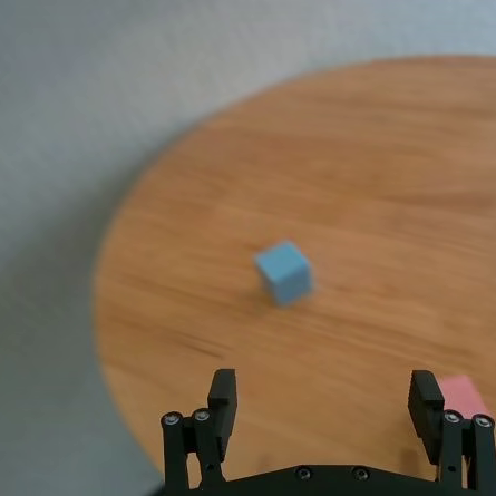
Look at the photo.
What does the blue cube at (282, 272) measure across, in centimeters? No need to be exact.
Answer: 4 centimeters
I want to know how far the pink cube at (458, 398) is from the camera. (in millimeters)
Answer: 229 millimeters
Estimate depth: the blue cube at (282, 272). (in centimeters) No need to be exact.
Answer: 31 centimeters
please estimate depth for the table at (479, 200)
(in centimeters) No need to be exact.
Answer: 38 centimeters
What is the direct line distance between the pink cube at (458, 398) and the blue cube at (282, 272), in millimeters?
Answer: 140 millimeters
